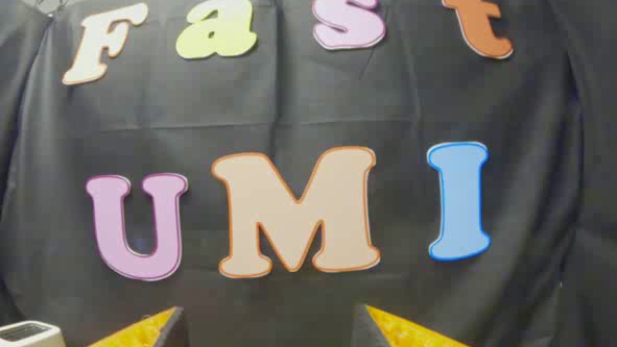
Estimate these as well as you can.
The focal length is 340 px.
Input: Out of the surface at (478, 114) and the small white appliance at (17, 344), which is closer in? Return JSON.
Output: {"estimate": "small white appliance at (17, 344)"}
Input: Guess how far the surface at (477, 330) is from the lens. [centimetres] Return JSON.
Output: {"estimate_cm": 68.0}
Input: What distance is there between the small white appliance at (17, 344) and the surface at (477, 330)? [centimetres] Return JSON.
Output: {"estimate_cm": 104.9}
